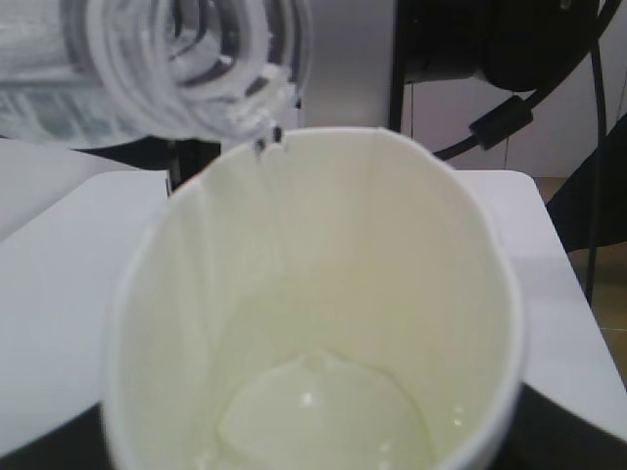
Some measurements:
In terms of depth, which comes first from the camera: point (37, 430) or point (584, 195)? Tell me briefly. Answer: The nearer to the camera, of point (37, 430) and point (584, 195), is point (37, 430).
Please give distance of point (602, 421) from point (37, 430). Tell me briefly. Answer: Point (602, 421) and point (37, 430) sit about 34.8 centimetres from each other.
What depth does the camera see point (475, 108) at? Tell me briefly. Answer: Point (475, 108) sits 183.5 centimetres from the camera.
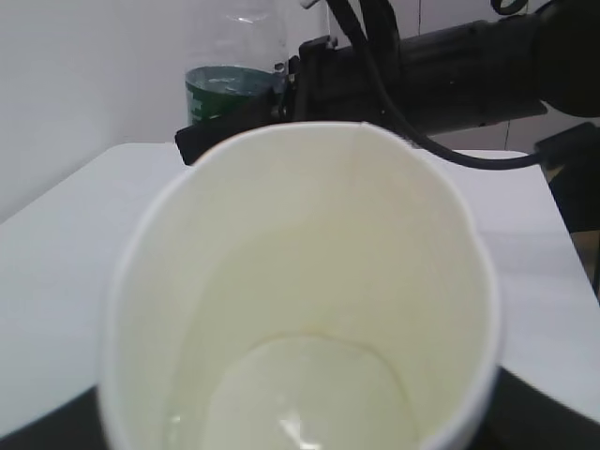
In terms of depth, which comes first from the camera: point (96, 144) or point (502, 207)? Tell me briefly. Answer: The nearer to the camera, of point (96, 144) and point (502, 207), is point (502, 207).
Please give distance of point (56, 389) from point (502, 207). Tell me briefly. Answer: Point (56, 389) and point (502, 207) sit about 42.1 centimetres from each other.
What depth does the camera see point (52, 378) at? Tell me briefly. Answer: Point (52, 378) sits 31.8 centimetres from the camera.
